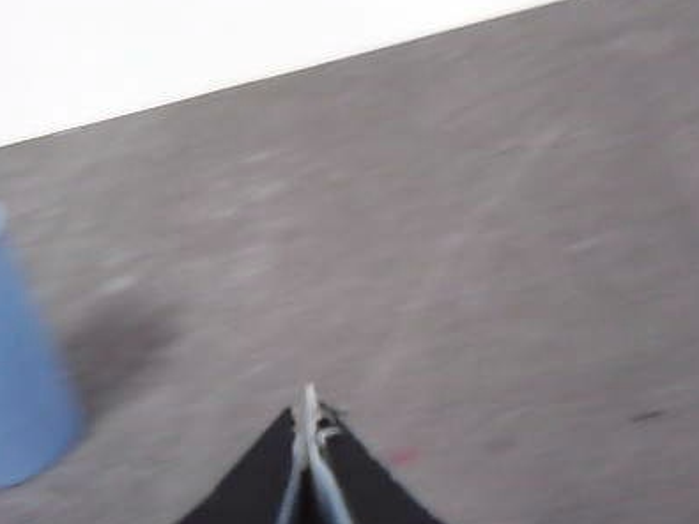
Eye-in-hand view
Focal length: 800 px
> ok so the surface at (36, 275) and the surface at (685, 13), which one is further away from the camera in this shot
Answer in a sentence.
That's the surface at (685, 13).
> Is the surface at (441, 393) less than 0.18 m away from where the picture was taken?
no
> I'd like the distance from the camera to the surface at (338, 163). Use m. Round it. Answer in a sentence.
It's roughly 0.54 m from the lens.
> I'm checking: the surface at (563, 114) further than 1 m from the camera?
no
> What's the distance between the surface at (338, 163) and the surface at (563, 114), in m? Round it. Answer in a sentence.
I get 0.15 m.
